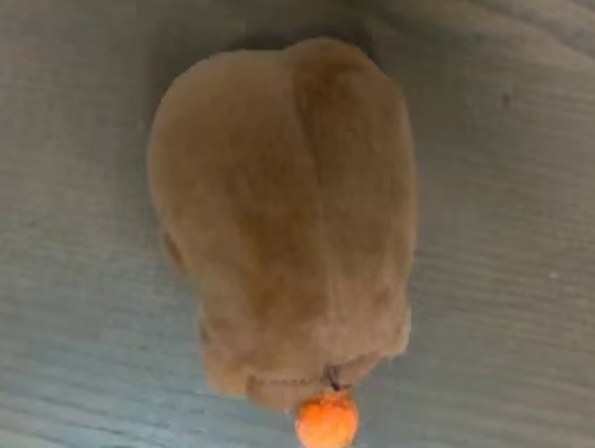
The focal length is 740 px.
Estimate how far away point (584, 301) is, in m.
0.30
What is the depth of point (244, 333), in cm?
21.9
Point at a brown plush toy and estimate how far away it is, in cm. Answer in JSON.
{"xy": [280, 155], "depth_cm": 19.6}
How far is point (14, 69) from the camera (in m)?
0.27
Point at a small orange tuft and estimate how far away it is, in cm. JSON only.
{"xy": [330, 412], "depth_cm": 23.4}
